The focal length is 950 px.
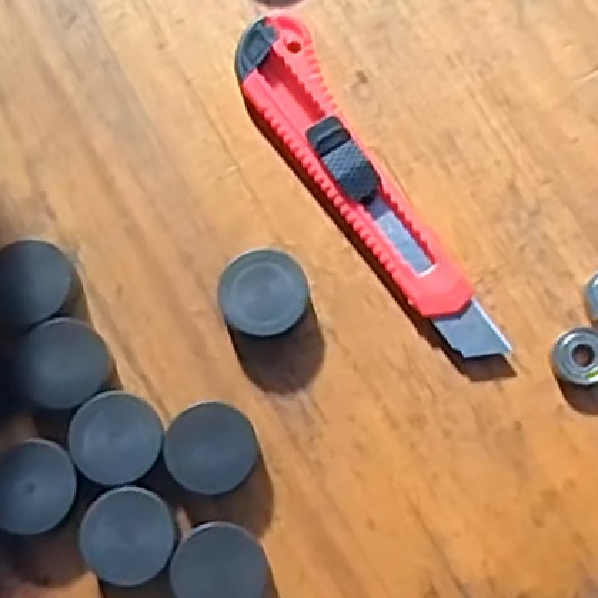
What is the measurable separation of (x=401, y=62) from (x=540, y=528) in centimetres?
18.8

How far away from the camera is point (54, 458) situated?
33.6cm

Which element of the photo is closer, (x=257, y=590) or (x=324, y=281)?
(x=257, y=590)

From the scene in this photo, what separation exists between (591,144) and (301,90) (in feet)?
0.380

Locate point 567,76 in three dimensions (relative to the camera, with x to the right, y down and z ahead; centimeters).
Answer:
(10.7, -8.9, 38.1)

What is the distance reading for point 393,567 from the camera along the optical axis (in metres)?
0.335

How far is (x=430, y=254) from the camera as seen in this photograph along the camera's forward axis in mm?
355

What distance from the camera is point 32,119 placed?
37.7 cm

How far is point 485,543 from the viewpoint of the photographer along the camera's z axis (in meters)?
0.338

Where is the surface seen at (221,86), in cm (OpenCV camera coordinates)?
(-3.1, -8.6, 38.0)

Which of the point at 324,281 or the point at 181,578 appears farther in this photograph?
the point at 324,281

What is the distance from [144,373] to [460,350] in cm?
11.7

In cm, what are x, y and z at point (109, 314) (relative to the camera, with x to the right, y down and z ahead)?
(-7.2, 0.6, 35.7)

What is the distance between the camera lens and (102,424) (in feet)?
1.101

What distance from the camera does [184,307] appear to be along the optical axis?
35.9cm

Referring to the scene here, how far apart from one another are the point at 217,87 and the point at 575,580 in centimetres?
23.0

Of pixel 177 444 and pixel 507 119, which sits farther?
pixel 507 119

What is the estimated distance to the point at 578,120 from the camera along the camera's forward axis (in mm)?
377

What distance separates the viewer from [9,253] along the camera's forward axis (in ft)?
1.143

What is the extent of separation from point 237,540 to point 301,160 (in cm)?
14.4
